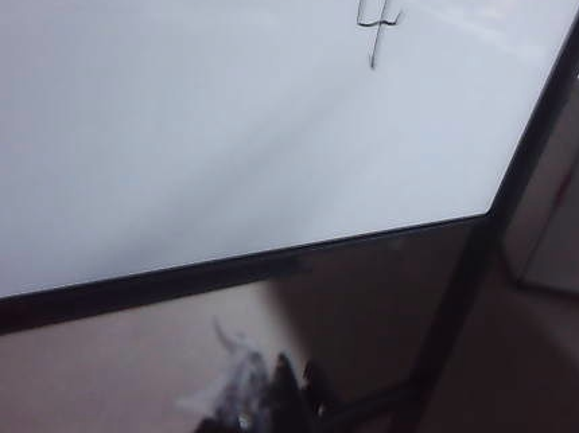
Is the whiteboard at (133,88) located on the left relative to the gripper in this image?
Yes.

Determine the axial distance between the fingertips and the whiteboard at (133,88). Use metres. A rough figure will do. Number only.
0.37

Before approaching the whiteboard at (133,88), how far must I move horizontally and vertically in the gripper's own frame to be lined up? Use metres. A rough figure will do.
0.14 left, 0.12 down

